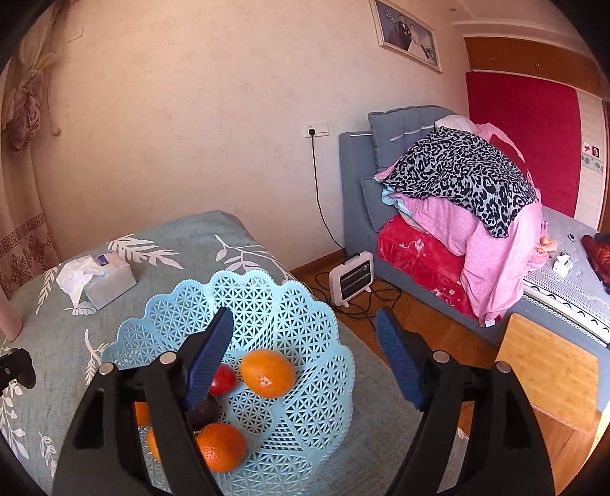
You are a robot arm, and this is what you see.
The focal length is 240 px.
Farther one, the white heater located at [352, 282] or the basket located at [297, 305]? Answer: The white heater.
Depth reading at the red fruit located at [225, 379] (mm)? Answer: 157 mm.
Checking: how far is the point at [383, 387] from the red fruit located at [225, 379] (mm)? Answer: 125 mm.
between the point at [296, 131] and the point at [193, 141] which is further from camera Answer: The point at [296, 131].
